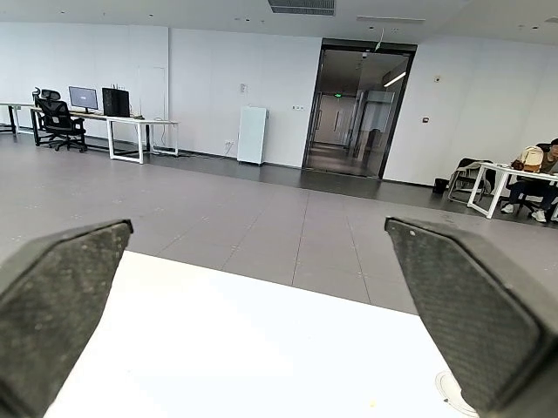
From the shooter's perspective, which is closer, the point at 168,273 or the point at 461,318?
the point at 461,318

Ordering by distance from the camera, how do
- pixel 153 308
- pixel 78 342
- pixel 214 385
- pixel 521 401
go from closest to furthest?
pixel 521 401 < pixel 78 342 < pixel 214 385 < pixel 153 308

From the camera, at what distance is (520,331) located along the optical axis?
4.8cm

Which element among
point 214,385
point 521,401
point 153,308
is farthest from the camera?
point 153,308

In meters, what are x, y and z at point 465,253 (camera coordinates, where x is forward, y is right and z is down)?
(0.061, 0.045, 0.009)

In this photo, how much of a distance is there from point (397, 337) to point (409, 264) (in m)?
0.38

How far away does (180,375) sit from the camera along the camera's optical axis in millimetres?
298

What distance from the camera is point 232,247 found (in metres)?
2.16

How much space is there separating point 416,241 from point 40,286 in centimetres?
9.5

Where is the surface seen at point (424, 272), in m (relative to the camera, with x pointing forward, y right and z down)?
(0.075, 0.043, 0.016)

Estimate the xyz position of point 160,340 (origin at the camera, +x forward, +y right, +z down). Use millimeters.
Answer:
(338, -142, 159)

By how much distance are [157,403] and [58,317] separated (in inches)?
10.70

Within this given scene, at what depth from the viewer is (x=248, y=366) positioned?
0.32 m

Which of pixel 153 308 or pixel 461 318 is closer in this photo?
pixel 461 318

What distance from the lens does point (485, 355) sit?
0.183ft

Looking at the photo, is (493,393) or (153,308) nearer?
(493,393)

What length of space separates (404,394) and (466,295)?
33.3 centimetres

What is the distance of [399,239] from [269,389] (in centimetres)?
28.3

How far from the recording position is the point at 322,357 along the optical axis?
343 mm

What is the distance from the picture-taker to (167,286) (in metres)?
0.44

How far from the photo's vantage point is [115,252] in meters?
0.09

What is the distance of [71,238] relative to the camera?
0.07 m

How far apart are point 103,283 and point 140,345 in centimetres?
30.6
